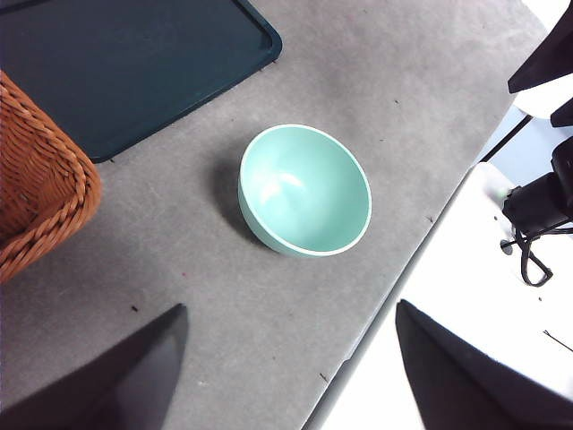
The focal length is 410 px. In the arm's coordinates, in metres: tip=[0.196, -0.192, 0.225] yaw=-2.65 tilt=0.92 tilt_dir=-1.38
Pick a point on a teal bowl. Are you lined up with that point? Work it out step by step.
Teal bowl: pixel (304, 190)
Where the gripper would land, going straight down: (194, 388)
Gap right in the picture ≈ 0.084 m
Gap up in the picture ≈ 0.178 m
Picture right, in the arm's axes = (cos(yaw), sin(yaw)) = (cos(-2.65), sin(-2.65)) = (-0.882, -0.472)
Picture up, in the arm's axes = (-sin(yaw), cos(yaw)) = (0.472, -0.882)
Move = gap right × picture right + gap up × picture up = 0.084 × (-0.882, -0.472) + 0.178 × (0.472, -0.882) = (0.010, -0.197) m
Target = tip + move = (0.196, -0.192) + (0.010, -0.197) = (0.206, -0.389) m
Length of the move = √(0.010² + (-0.197)²) = 0.197 m
Lined up (within 0.02 m)? 0.197 ≥ 0.02, so no
